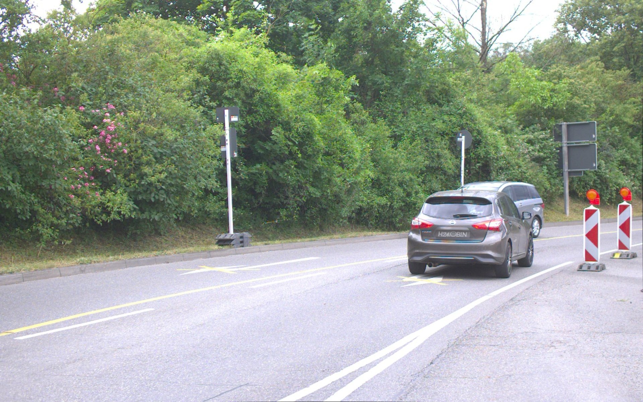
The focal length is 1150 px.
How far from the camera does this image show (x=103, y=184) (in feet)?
75.3

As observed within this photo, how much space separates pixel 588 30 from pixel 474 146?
942 inches

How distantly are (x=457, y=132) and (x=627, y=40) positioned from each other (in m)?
20.3

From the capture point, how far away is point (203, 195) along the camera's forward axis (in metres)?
24.0

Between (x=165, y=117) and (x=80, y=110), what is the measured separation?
5.81 feet

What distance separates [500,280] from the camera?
64.8 ft

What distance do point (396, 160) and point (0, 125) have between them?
14212 mm

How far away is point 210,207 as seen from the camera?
26978 mm

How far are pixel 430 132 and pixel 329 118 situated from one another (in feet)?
20.4

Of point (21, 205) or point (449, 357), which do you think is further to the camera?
point (21, 205)

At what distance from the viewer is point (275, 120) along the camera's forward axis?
27588 millimetres

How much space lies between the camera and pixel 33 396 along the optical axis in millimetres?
8548

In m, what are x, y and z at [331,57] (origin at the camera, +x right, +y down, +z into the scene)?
(0.38, -4.28, 35.54)

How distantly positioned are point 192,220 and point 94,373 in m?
17.9

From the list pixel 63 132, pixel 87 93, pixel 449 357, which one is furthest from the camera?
pixel 87 93

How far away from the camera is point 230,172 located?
27849 millimetres

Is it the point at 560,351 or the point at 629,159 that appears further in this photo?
the point at 629,159

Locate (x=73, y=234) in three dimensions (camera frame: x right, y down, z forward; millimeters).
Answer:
(-5024, 762, 23441)

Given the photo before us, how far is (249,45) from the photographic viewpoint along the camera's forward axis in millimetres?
31946

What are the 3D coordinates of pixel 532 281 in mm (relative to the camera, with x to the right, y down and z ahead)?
(3660, 1438, 19709)

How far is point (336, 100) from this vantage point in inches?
1218

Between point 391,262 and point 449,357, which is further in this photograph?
point 391,262

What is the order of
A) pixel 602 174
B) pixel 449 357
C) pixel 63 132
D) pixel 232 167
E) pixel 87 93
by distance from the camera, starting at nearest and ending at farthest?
pixel 449 357 → pixel 63 132 → pixel 87 93 → pixel 232 167 → pixel 602 174
